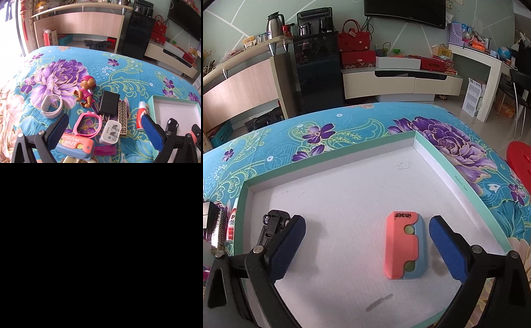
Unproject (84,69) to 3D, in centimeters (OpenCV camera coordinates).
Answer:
(-5.2, -3.9, 28.3)

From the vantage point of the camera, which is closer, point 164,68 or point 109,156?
point 109,156

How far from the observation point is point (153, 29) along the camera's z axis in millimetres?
993

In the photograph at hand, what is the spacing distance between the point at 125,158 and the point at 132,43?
1.244 m

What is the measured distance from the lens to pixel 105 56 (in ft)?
1.120

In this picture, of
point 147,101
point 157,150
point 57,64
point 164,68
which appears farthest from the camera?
point 164,68

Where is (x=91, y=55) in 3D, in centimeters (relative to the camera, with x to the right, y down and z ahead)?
(-3.8, -10.7, 34.6)

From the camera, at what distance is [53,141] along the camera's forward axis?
0.198ft

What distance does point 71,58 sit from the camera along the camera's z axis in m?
0.325

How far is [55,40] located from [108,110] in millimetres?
1435

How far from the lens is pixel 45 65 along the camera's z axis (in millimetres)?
289

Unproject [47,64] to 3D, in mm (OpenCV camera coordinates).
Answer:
(-209, -72, 296)

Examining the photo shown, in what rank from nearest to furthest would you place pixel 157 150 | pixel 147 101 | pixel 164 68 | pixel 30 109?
1. pixel 157 150
2. pixel 30 109
3. pixel 147 101
4. pixel 164 68

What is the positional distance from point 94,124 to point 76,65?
0.687 feet

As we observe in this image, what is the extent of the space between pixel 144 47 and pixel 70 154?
132.1 cm

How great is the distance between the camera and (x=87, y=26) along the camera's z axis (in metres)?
1.189

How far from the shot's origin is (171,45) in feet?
3.029

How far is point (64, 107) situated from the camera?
0.186 metres

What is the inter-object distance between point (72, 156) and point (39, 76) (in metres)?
0.263

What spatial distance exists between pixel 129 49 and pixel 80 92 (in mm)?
1168

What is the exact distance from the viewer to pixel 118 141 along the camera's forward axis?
143 millimetres

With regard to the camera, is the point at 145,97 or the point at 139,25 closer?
the point at 145,97

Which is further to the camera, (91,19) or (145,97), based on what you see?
(91,19)
